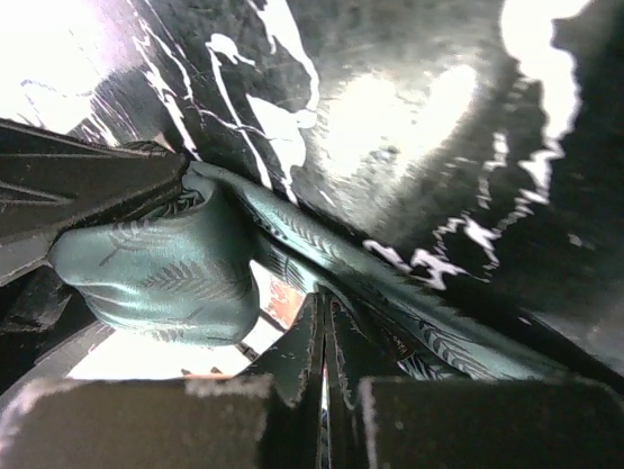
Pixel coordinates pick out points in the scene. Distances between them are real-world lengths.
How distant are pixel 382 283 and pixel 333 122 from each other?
0.157 ft

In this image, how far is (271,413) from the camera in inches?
1.46

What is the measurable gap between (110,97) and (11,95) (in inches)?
10.58

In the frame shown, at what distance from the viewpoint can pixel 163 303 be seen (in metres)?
0.137

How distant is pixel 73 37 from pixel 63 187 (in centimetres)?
4.6

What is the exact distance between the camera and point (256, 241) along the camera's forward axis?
0.154 metres

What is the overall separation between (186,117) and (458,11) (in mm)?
96

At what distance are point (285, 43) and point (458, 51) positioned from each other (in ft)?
0.099

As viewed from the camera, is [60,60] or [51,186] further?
[60,60]

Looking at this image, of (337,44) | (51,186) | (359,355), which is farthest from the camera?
(51,186)

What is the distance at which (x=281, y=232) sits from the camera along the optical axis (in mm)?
132

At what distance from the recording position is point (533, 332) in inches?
3.30

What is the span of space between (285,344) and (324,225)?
0.109 ft

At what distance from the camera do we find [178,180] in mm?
144

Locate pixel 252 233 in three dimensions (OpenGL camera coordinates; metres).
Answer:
(-0.020, 0.000, -0.150)

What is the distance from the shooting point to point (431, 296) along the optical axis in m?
0.101

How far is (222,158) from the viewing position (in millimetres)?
131

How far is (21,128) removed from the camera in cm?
15.1

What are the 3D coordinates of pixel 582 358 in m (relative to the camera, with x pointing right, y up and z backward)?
(0.050, -0.023, -0.079)

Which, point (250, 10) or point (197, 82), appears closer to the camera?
point (250, 10)

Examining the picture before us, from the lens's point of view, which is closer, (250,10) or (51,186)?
(250,10)

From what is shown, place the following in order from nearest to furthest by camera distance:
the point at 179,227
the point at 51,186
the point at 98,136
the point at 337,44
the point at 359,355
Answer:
the point at 337,44, the point at 359,355, the point at 179,227, the point at 51,186, the point at 98,136

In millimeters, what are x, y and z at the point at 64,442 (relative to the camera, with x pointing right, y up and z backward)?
(-18, -15, -32)
